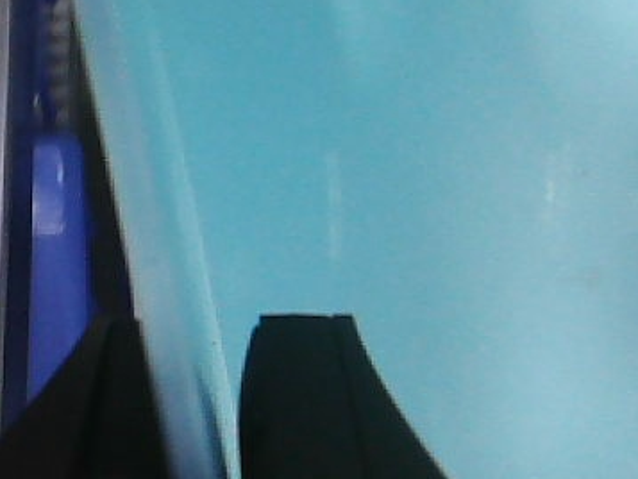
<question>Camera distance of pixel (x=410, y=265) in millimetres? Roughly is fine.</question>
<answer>~205mm.</answer>
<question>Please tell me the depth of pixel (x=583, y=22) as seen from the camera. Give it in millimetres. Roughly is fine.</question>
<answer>~214mm.</answer>
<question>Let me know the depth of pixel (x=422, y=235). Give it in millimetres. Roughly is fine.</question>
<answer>~205mm.</answer>
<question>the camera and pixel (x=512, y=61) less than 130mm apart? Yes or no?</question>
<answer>No.</answer>
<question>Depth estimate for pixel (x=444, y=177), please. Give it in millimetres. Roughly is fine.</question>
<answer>~206mm.</answer>
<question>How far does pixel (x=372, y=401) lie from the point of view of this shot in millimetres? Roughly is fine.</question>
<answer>~97mm.</answer>
